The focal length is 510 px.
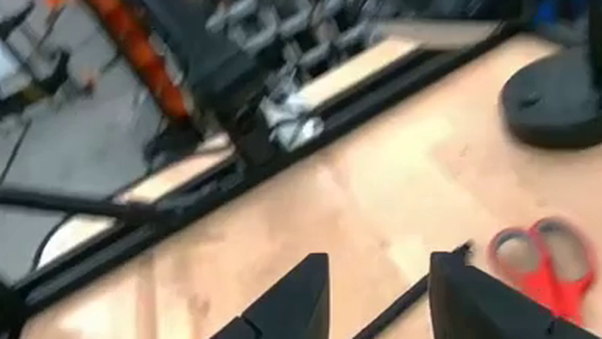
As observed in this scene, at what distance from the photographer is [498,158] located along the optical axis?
481mm

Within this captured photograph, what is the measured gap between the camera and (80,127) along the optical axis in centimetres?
378.3

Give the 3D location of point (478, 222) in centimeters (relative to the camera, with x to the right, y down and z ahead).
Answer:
(15.4, 4.6, 43.0)

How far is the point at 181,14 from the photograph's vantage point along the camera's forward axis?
0.551m

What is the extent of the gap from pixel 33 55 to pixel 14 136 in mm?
726

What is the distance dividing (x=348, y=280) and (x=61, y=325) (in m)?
0.357

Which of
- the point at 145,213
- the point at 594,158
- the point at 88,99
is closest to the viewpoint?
the point at 594,158

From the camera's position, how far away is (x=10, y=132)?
14.337 ft

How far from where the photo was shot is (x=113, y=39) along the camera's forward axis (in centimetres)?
240.5

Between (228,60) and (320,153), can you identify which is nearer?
(228,60)

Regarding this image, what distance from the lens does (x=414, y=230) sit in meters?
0.458

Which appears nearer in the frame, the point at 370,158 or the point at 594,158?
the point at 594,158

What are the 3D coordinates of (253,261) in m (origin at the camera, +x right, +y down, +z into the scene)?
(-0.048, 0.096, 0.524)

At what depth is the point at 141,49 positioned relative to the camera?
240.4 cm

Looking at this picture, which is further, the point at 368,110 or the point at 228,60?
the point at 368,110

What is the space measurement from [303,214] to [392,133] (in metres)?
0.146

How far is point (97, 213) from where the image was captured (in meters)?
0.597

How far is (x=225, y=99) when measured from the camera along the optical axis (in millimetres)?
562

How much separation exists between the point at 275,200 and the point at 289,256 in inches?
4.00

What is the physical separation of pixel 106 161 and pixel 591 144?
2.978 m

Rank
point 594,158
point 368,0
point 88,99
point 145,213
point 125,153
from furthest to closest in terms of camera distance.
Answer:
point 88,99 → point 125,153 → point 145,213 → point 594,158 → point 368,0

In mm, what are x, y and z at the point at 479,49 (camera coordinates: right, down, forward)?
(227, -152, 632)

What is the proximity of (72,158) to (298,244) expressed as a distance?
3205mm
